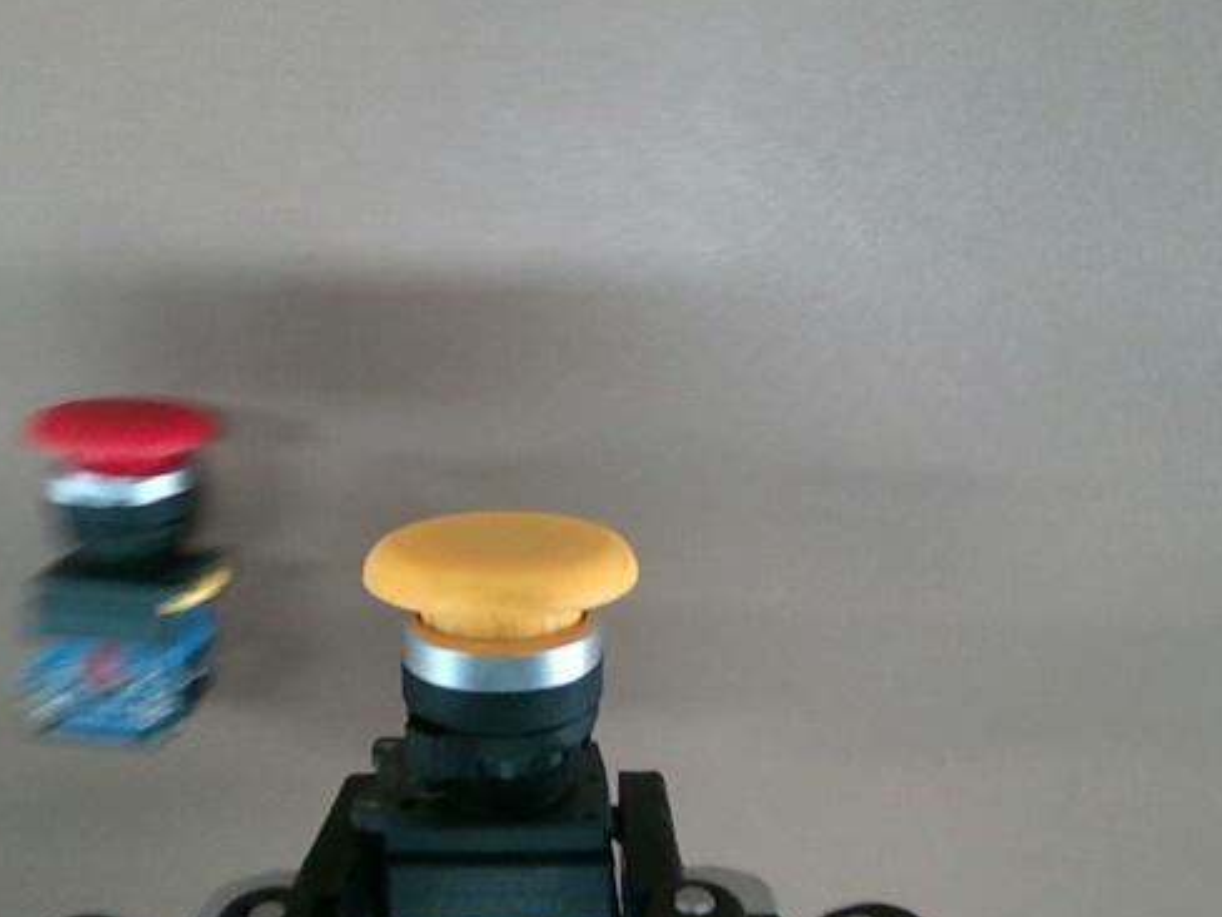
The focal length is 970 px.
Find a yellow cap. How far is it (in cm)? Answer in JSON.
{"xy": [487, 577], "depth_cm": 14.2}
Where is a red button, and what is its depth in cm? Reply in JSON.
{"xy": [128, 439], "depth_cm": 22.1}
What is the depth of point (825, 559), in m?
0.254
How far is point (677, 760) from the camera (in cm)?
26.6
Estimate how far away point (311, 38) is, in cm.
22.4
